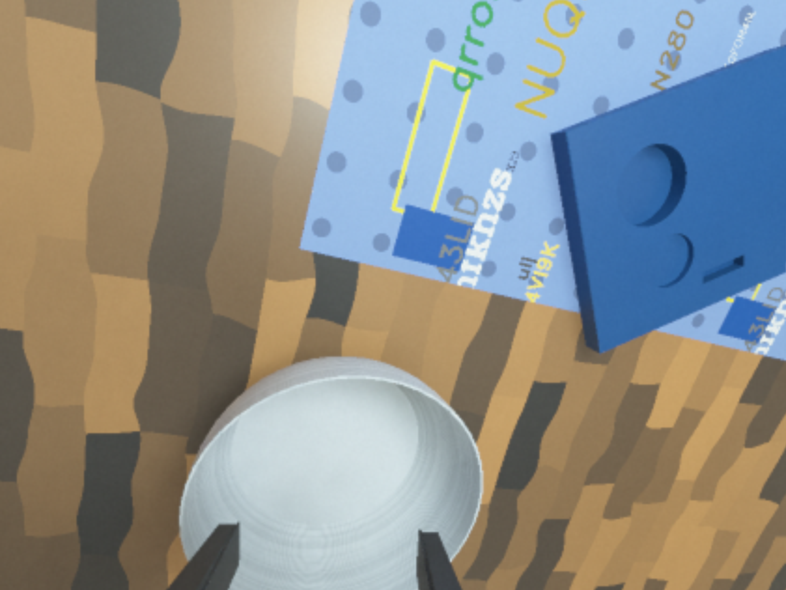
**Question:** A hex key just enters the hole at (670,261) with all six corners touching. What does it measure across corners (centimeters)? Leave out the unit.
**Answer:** 3.0

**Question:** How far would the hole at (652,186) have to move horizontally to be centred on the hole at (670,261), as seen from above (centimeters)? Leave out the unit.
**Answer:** 4.4

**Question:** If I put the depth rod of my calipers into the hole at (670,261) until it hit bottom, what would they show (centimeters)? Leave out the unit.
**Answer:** 0.3

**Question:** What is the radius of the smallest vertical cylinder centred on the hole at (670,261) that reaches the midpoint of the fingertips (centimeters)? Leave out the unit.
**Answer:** 21.1

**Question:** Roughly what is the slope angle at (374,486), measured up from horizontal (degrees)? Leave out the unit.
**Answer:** 0

